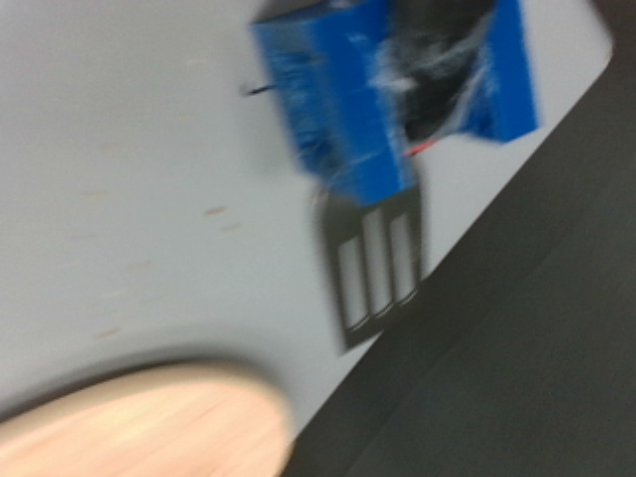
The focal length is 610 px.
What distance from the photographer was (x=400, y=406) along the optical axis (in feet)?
1.327

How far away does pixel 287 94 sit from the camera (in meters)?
0.153

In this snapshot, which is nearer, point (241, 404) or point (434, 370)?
point (241, 404)

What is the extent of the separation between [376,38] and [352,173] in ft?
0.092

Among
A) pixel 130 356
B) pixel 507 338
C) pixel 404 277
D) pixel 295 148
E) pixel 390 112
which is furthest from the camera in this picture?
pixel 507 338

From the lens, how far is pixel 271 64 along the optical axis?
0.153 meters

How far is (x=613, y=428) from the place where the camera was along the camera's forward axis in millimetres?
316

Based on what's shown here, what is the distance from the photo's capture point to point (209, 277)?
0.190 meters

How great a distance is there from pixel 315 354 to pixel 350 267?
0.043 m

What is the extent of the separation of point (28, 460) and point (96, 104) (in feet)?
0.337

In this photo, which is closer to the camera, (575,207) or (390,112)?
(390,112)

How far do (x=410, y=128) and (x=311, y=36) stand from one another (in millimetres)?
32

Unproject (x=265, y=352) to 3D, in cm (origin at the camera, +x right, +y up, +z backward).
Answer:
(-2.3, -4.3, -22.4)

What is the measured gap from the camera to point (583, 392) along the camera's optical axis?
0.334 meters

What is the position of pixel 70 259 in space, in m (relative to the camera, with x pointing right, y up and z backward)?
(-0.068, -0.006, -0.163)

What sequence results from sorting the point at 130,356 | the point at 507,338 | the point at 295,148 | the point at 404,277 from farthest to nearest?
the point at 507,338, the point at 404,277, the point at 130,356, the point at 295,148

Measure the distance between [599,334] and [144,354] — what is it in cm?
25.8

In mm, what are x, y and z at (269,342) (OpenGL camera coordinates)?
(-21, -39, -221)

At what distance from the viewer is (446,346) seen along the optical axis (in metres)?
0.399

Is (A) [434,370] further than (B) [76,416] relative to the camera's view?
Yes

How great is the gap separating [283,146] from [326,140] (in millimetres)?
33

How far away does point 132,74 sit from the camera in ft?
0.472

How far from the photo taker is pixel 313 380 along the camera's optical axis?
24.9cm
